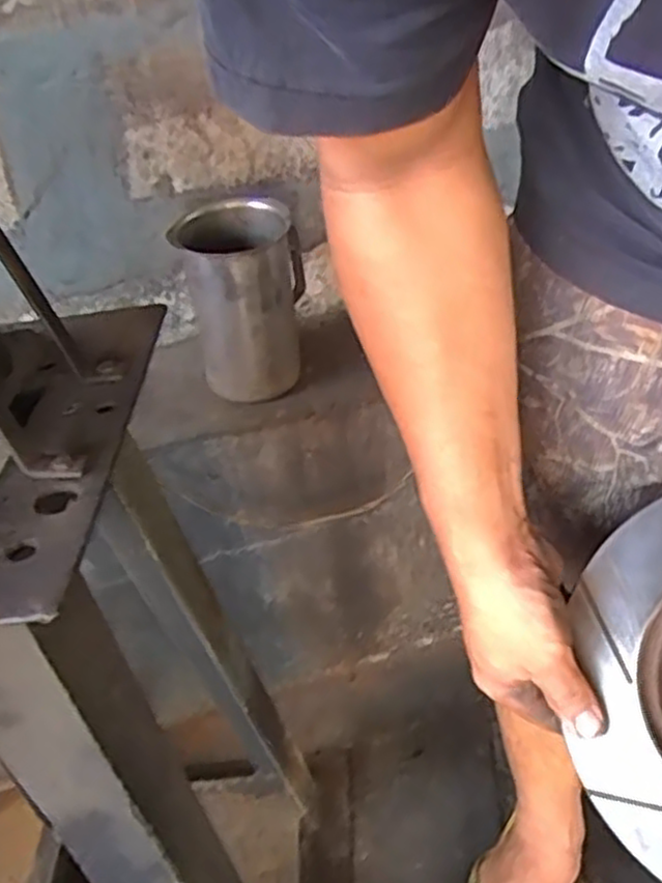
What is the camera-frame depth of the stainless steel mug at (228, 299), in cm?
86.7
